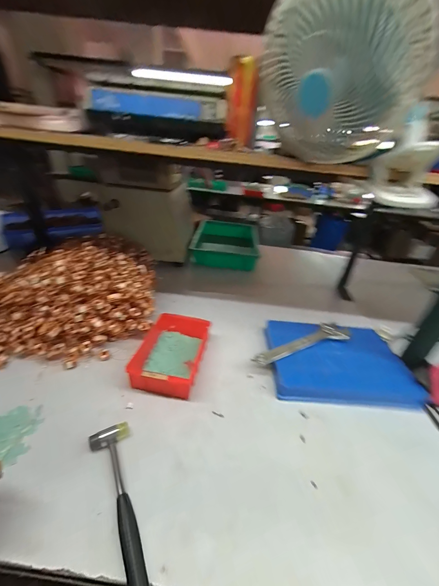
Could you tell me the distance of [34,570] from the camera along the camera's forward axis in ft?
0.929

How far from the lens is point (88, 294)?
554 millimetres

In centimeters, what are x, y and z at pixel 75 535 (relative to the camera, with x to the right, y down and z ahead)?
(-18.3, 30.9, 31.0)

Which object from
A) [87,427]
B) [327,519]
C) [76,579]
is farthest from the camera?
[87,427]

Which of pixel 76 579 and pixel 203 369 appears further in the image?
pixel 203 369

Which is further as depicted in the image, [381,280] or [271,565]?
[381,280]

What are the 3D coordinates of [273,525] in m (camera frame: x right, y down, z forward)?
(0.075, 0.327, 0.342)

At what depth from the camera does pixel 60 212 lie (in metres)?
1.210

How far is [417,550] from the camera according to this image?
32.7cm

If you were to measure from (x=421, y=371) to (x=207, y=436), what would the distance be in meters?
0.485

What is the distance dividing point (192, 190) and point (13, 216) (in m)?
1.756

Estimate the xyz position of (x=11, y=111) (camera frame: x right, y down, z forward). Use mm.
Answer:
(-364, -318, 426)

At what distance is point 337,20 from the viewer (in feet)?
0.825

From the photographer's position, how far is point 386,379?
54.9 centimetres

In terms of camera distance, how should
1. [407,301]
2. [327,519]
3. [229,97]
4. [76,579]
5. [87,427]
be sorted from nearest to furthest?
[76,579] → [327,519] → [87,427] → [229,97] → [407,301]

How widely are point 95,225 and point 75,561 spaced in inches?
43.39

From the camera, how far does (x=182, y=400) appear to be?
0.485m

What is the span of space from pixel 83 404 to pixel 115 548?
230 mm

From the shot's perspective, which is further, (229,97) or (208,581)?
(229,97)

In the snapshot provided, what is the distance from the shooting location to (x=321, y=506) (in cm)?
36.5

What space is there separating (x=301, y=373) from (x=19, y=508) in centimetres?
51.3

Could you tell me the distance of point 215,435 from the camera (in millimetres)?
435

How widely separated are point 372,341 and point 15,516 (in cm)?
74.7
